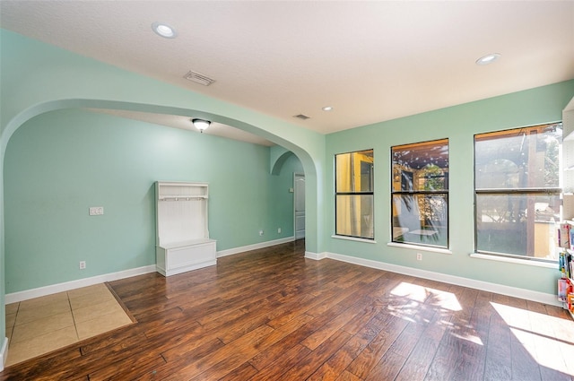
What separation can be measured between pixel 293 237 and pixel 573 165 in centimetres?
567

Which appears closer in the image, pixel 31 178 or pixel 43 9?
pixel 43 9

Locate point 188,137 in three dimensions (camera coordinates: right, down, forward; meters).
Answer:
(-2.04, -1.10, 4.99)

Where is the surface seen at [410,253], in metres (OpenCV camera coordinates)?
(2.07, 1.06, 4.04)

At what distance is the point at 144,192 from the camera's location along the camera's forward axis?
440cm

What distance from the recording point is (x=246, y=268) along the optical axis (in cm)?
454

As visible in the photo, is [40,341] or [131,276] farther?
[131,276]

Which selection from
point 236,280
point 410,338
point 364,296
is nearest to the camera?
point 410,338

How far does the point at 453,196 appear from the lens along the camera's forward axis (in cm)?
363

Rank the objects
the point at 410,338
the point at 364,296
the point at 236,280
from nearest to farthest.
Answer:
the point at 410,338
the point at 364,296
the point at 236,280

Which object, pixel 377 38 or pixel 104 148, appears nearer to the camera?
pixel 377 38

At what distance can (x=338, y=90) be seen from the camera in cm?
303

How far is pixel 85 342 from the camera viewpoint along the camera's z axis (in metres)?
2.29

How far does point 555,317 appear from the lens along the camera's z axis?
260 centimetres

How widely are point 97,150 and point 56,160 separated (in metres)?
0.53

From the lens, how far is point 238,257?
534 cm

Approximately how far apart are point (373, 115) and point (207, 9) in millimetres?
3053

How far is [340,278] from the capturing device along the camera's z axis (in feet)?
12.9

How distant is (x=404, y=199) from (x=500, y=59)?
234 cm

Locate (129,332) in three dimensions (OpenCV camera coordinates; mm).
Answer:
(-1611, 1450, 2457)

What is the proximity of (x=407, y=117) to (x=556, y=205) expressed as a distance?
7.26 ft

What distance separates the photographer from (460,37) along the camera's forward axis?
2.01 m

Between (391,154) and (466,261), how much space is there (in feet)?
6.56
